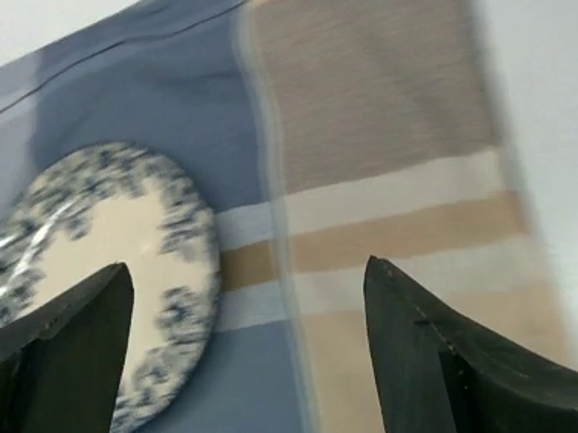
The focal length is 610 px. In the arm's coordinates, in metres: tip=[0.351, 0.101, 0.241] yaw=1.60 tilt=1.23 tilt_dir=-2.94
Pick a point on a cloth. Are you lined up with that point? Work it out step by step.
Cloth: pixel (372, 72)
Where the gripper would land if lowered straight down: (436, 340)
Error right in the image ≈ -0.021 m
Error up in the image ≈ 0.167 m
Image right, in the arm's axes = (cos(yaw), sin(yaw)) = (cos(1.60), sin(1.60)) = (-0.029, 1.000)
Image up, in the arm's axes = (-sin(yaw), cos(yaw)) = (-1.000, -0.029)
Move = error right * image right + error up * image up = -0.021 * (-0.029, 1.000) + 0.167 * (-1.000, -0.029) = (-0.166, -0.026) m
Goal = tip + move = (0.351, 0.101) + (-0.166, -0.026) = (0.185, 0.075) m
Length of the move = sqrt((-0.166)^2 + (-0.026)^2) = 0.168 m
Lined up (within 0.02 m)? 0.168 >= 0.02, so no
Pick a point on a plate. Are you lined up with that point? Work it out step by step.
Plate: pixel (83, 240)
Where the gripper would land if lowered straight down: (436, 340)
Error right in the image ≈ -0.252 m
Error up in the image ≈ 0.086 m
Image right, in the arm's axes = (cos(yaw), sin(yaw)) = (cos(1.60), sin(1.60)) = (-0.029, 1.000)
Image up, in the arm's axes = (-sin(yaw), cos(yaw)) = (-1.000, -0.029)
Move = error right * image right + error up * image up = -0.252 * (-0.029, 1.000) + 0.086 * (-1.000, -0.029) = (-0.079, -0.254) m
Goal = tip + move = (0.351, 0.101) + (-0.079, -0.254) = (0.272, -0.153) m
Length of the move = sqrt((-0.079)^2 + (-0.254)^2) = 0.266 m
Lined up (within 0.02 m)? 0.266 >= 0.02, so no
